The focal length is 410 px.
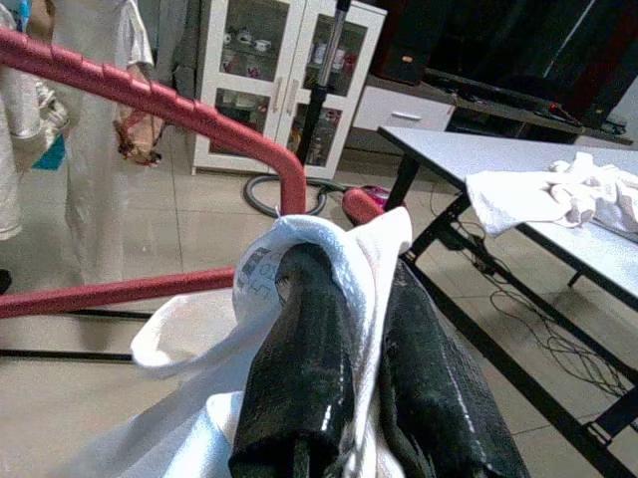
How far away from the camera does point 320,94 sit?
31.13 inches

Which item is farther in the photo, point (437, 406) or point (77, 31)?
point (77, 31)

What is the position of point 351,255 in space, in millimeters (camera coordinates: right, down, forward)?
(6, 3, 74)

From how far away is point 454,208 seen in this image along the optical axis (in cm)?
81.8

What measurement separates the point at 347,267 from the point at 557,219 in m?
0.65

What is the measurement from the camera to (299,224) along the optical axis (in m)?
0.09

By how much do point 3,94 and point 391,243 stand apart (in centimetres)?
74.9

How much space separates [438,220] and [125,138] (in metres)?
0.60

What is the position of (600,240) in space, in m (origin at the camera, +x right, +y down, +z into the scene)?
(0.422, 0.003, 0.598)

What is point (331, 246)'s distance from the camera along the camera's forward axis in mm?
77

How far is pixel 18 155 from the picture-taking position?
0.67m

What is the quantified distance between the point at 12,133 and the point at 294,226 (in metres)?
0.76

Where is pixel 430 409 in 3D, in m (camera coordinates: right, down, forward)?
(0.015, 0.024, 0.056)

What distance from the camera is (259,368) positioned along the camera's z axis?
6.2cm

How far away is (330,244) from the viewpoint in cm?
7.8

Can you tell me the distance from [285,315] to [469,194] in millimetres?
629

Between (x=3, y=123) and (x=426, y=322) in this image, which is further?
(x=3, y=123)

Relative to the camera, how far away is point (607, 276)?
0.50 meters

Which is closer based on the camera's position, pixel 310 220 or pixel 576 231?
pixel 310 220

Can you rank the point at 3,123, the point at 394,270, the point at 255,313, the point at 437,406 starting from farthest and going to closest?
1. the point at 3,123
2. the point at 255,313
3. the point at 394,270
4. the point at 437,406

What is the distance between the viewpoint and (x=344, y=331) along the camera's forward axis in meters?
0.06

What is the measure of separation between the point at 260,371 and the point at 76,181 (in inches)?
34.42

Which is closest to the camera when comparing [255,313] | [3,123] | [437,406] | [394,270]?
[437,406]
